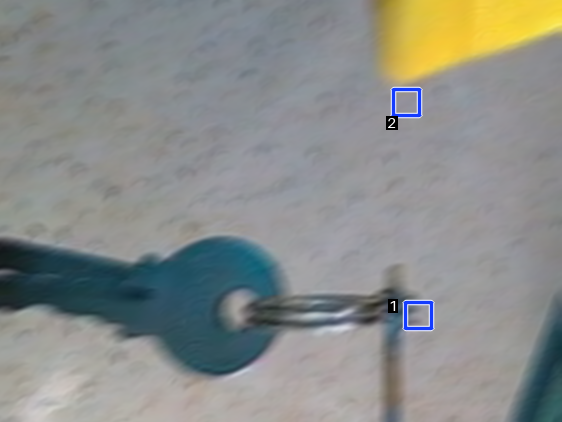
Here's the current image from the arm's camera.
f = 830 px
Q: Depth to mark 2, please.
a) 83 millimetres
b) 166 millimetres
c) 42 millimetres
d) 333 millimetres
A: d
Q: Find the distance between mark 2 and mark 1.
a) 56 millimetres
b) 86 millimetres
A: b
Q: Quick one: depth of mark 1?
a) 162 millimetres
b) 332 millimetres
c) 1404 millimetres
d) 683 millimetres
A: b
